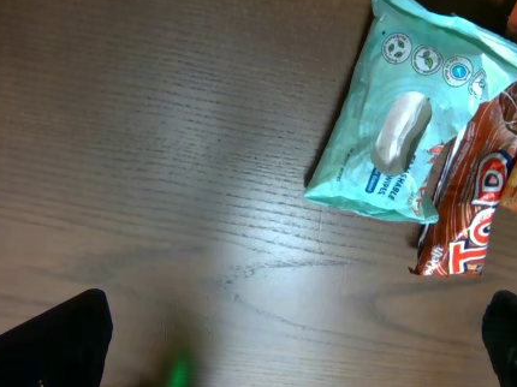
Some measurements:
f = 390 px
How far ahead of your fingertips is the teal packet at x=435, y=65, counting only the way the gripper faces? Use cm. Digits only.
11.2

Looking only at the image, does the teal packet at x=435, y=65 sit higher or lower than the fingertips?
Higher

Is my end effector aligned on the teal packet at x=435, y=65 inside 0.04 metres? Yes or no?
No

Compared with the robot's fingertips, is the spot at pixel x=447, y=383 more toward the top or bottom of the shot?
Bottom

